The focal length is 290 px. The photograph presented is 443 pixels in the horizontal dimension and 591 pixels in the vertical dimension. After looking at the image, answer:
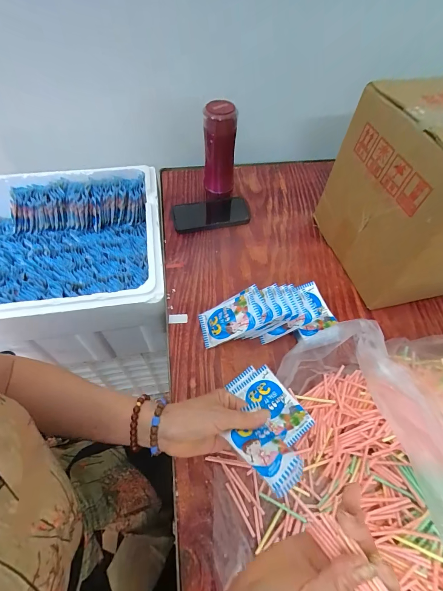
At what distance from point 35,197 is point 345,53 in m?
0.77

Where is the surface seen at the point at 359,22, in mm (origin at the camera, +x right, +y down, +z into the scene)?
(261, -517, 544)

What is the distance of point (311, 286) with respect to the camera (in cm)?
51.3

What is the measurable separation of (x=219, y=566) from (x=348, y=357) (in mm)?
319

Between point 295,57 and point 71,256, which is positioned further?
point 71,256

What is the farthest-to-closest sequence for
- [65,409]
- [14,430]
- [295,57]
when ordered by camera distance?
[295,57], [65,409], [14,430]

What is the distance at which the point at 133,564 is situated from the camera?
0.36 metres

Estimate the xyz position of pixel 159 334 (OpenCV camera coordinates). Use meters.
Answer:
(-0.136, 0.086, 0.625)

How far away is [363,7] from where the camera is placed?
514 mm

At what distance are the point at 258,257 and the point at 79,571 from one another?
509mm

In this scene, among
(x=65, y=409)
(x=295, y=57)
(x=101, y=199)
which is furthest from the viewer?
(x=101, y=199)

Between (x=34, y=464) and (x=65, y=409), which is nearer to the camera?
(x=34, y=464)

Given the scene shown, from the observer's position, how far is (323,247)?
0.60 meters

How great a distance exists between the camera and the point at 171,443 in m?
0.32

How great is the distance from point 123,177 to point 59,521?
688mm

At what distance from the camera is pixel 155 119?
2.257 feet

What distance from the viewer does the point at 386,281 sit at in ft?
1.52

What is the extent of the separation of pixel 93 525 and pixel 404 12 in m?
1.00

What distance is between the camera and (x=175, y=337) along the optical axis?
488mm

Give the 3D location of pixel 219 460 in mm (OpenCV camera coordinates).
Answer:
(-2, 219, 380)

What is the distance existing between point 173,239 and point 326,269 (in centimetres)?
32.0

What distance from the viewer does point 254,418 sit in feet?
1.09

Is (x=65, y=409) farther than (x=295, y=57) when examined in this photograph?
No
